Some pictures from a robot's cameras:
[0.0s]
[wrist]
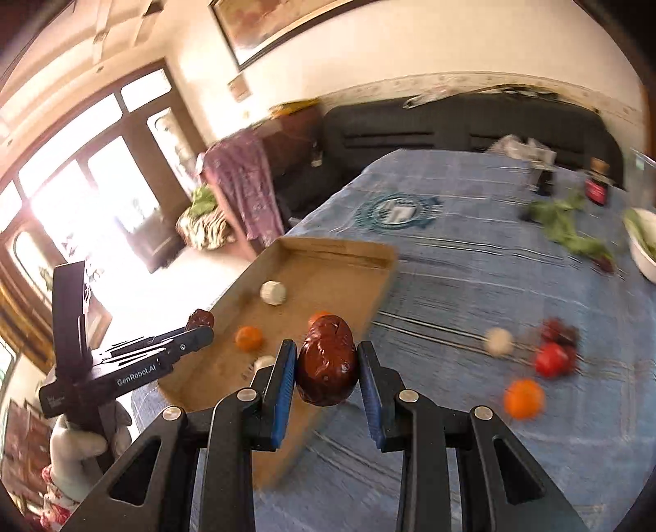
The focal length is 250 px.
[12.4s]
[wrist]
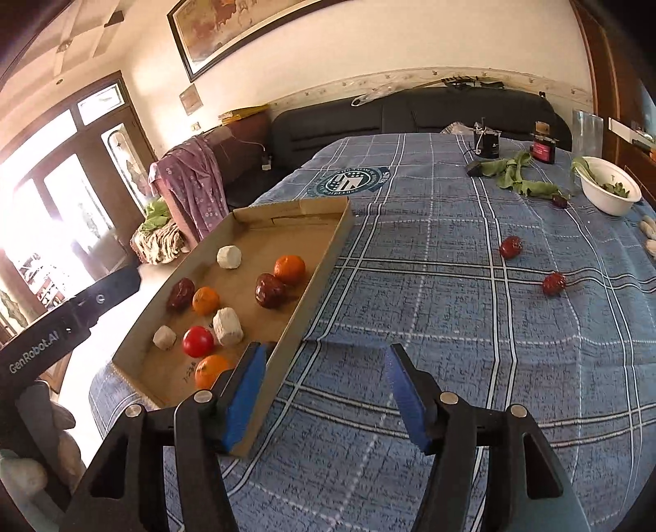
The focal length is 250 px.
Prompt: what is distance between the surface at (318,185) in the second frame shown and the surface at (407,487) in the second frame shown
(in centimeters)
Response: 47.5

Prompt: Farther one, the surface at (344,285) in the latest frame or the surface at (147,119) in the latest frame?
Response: surface at (147,119) in the latest frame

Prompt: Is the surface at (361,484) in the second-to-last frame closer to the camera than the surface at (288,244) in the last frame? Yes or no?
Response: Yes.

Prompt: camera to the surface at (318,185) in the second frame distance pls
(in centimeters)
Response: 46.1

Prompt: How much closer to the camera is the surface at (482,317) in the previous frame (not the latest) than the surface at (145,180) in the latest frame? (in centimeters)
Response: 226.8

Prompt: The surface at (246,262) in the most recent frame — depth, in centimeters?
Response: 32.0

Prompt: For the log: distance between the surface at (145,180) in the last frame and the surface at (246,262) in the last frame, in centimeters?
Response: 338.7

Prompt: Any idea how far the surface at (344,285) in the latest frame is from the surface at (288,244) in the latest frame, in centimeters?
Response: 11.3

